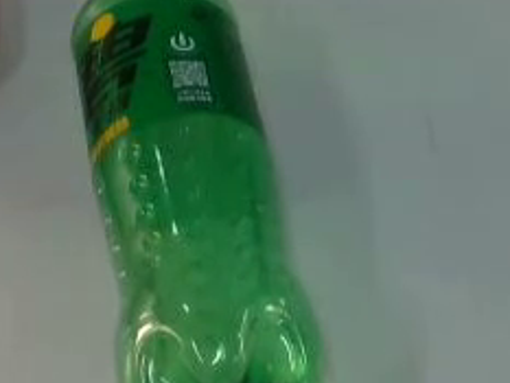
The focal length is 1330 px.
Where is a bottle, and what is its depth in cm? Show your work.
Position in the image: (217, 333)
Opposite edges: (94, 181), (269, 156)
Apparent size = √((269 − 94)² + (181 − 156)²) = 177 px
True size ≈ 5.8 cm
Distance = focal length × true size ÷ apparent size = 1330 × 5.8 ÷ 177 = 43.6 cm
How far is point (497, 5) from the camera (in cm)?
55.2
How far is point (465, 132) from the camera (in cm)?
51.0
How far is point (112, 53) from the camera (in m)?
0.463
